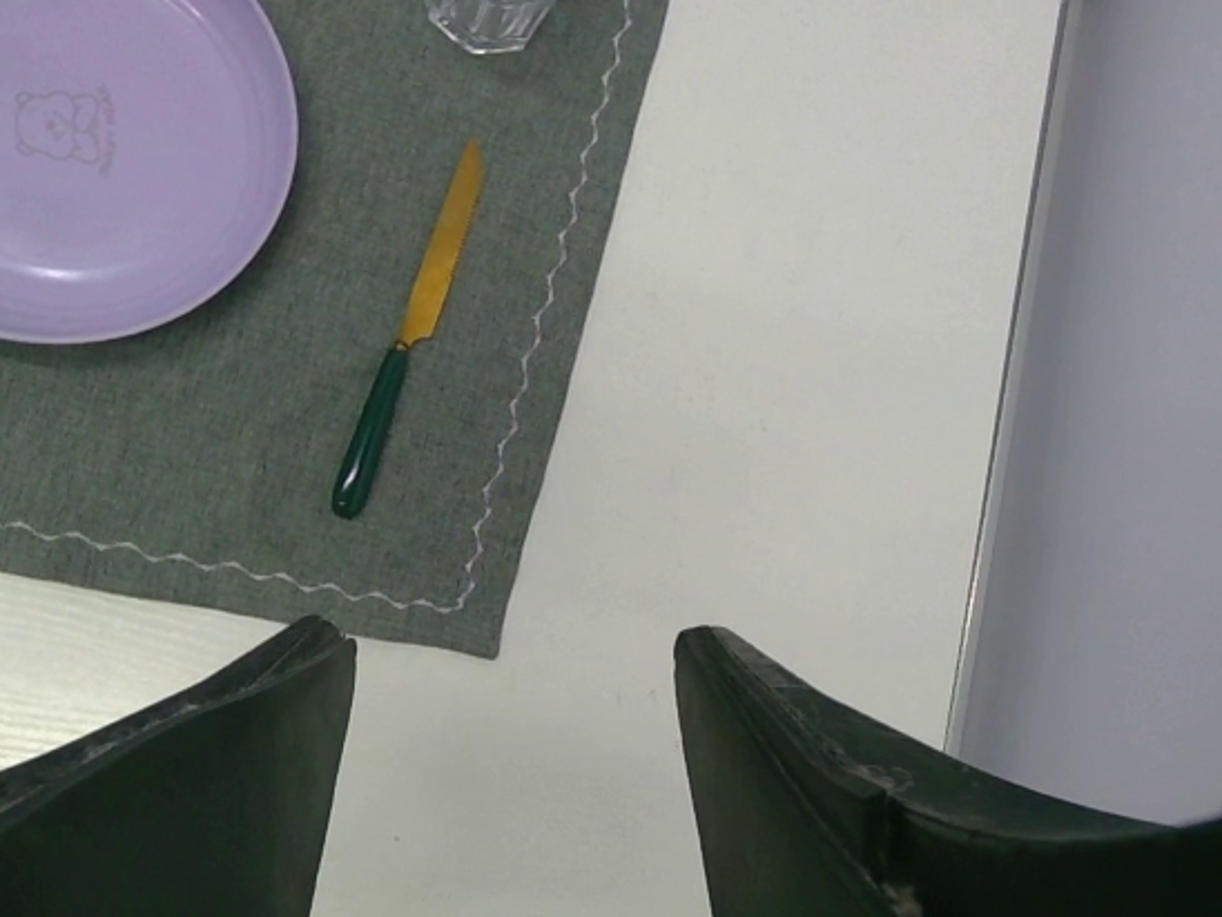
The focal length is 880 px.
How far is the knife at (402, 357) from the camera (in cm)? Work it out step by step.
Actual span ≈ 18.9 cm
Edge pixels: (340, 516), (480, 159)
Span in pixels = √((480 - 340)² + (516 - 159)²) = 383 px
Distance from the camera = focal length · actual span / span in pixels = 880 · 18.9 / 383 = 43.4 cm
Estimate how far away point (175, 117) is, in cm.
38.8
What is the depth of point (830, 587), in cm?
47.4
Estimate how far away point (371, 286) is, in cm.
41.4
